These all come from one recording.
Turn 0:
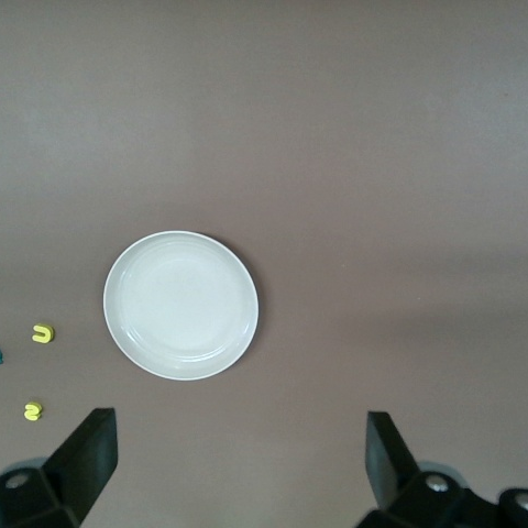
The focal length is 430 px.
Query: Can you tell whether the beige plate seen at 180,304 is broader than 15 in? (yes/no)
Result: No
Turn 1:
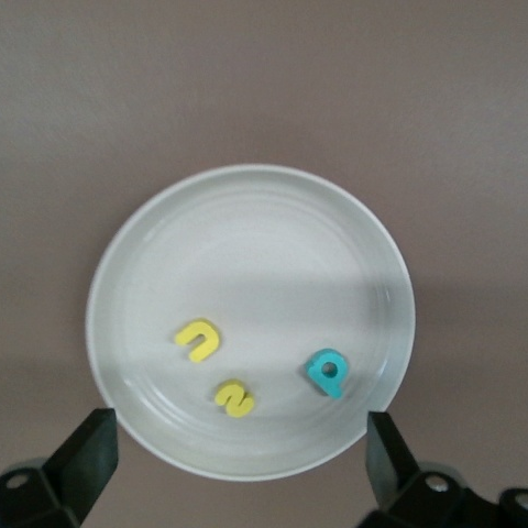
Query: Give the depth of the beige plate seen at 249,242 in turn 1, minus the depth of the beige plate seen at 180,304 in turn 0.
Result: -11.5 in
